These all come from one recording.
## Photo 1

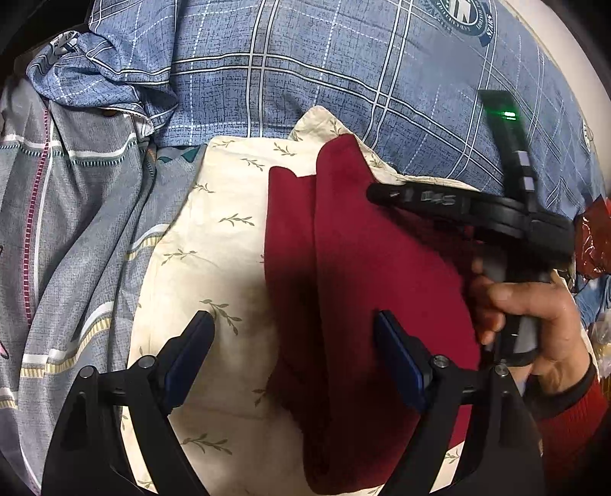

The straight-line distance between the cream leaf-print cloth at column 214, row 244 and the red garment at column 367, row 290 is 10 cm.
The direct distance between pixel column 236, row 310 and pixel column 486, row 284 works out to 16 cm.
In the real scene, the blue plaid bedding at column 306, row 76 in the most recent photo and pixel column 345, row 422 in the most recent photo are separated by 28 cm, point to point.
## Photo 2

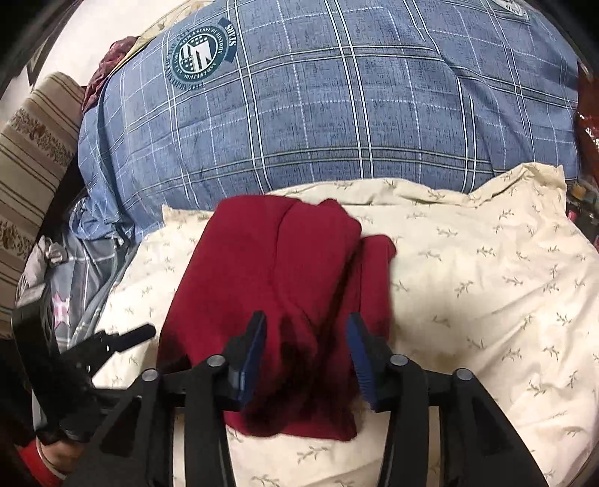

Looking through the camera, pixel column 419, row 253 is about 22 cm away.
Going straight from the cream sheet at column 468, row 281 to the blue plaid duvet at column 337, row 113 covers 25 cm.
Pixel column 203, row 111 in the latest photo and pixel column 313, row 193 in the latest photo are 23 cm apart.
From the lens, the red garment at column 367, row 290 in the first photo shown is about 12 cm away.
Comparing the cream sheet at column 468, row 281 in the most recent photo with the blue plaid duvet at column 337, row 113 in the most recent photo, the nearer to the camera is the cream sheet.
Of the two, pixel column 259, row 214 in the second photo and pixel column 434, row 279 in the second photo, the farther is pixel column 259, row 214 in the second photo.
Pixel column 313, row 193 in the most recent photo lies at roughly 31 cm from the camera.
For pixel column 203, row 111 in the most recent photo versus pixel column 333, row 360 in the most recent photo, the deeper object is pixel column 203, row 111 in the most recent photo.
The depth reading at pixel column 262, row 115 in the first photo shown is 23 cm.
